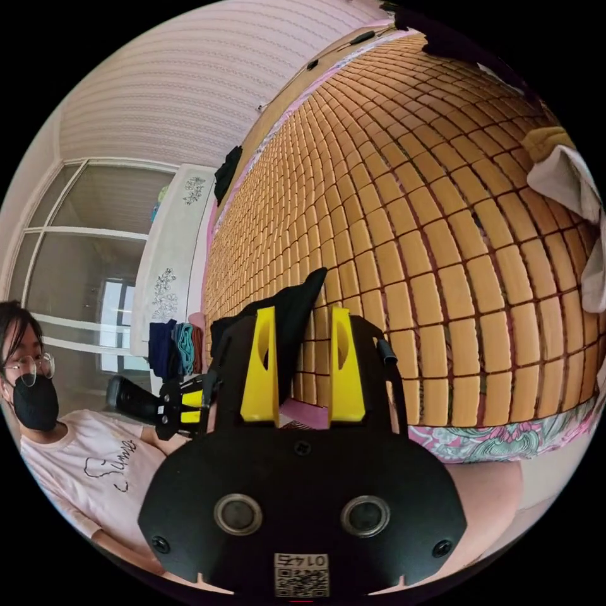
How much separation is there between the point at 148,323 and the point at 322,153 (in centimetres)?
163.5

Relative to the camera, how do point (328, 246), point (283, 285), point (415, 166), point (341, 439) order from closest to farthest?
point (341, 439) → point (415, 166) → point (328, 246) → point (283, 285)

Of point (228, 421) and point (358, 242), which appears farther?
point (358, 242)

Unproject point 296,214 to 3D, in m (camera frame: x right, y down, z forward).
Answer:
(-0.015, -0.192, 0.331)

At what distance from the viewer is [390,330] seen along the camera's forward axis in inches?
6.63

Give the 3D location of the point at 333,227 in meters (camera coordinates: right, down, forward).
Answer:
(0.044, -0.121, 0.244)

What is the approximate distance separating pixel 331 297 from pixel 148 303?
5.314ft

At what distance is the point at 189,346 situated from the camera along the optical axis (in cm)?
91.8

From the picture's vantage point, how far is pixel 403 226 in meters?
0.160

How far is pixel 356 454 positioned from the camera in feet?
0.137

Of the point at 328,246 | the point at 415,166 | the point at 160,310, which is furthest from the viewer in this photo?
the point at 160,310

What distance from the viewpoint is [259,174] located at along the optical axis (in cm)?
59.9

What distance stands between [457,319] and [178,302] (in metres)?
1.673

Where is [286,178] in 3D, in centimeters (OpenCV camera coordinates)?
(-4.6, -34.6, 39.6)

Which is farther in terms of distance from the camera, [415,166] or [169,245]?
[169,245]

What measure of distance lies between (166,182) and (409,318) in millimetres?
2357

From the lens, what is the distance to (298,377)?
10.96 inches

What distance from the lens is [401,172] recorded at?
15.6 cm

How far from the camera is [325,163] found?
27.3 centimetres

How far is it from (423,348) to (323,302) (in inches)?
5.70

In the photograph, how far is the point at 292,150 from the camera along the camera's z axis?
1.278ft

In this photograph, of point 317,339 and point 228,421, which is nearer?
point 228,421

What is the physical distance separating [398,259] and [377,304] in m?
0.053
